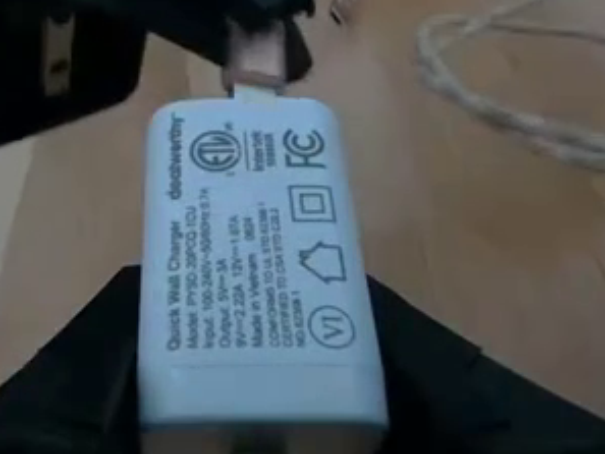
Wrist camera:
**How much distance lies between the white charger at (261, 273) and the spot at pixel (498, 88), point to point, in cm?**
20.4 cm

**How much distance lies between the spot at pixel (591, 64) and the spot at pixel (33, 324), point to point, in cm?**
22.2 cm

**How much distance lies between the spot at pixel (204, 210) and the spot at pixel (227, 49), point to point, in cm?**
4.5 cm

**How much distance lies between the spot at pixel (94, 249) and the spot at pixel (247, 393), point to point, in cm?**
20.4 cm

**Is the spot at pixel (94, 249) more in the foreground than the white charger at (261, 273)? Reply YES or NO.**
NO

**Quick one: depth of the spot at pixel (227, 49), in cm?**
11.1 cm

